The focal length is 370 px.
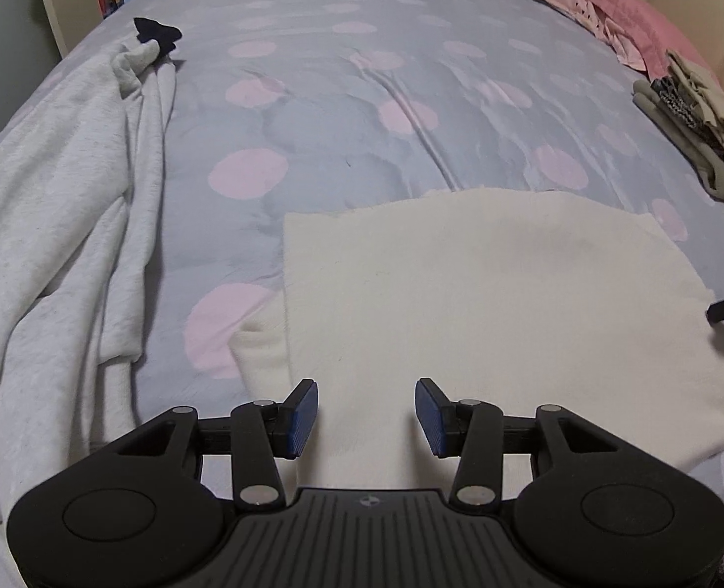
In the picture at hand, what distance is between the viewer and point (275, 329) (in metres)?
0.23

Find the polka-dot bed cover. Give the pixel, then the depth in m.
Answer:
(366, 93), 0.384 m

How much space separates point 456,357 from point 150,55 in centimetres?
50.3

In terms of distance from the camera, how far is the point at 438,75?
1.398 feet

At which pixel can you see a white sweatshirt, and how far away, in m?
[54, 246], 0.201 m

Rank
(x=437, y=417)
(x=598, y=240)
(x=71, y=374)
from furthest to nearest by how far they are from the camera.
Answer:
(x=598, y=240) > (x=71, y=374) > (x=437, y=417)

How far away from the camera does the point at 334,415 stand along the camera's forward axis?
7.71 inches

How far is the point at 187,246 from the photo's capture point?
26.4cm

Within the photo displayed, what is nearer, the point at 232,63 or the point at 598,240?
the point at 598,240

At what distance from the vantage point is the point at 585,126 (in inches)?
16.26

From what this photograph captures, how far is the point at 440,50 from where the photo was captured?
48.1 cm

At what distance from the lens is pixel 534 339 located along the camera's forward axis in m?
0.23

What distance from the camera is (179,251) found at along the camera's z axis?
26.1 cm

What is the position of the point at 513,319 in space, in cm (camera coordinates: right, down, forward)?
(10.5, 1.7, 24.1)

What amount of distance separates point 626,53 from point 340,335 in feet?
3.61

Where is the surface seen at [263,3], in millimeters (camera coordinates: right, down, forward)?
(-217, -631, 600)

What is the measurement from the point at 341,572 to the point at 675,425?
1.041 feet

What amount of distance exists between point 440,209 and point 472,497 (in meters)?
0.25

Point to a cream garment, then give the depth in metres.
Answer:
(490, 306), 0.245 metres

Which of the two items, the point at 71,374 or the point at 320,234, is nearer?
the point at 71,374
